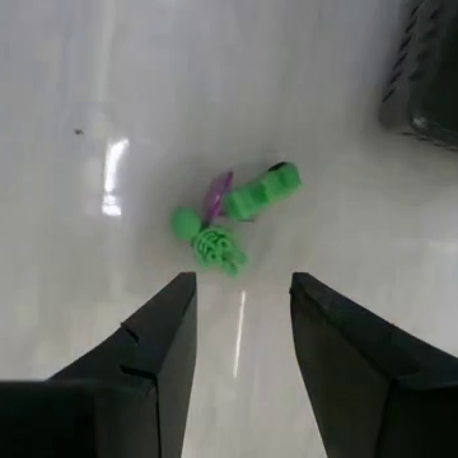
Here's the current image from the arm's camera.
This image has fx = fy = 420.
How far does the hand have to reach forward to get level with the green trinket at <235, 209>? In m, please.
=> About 0.048m
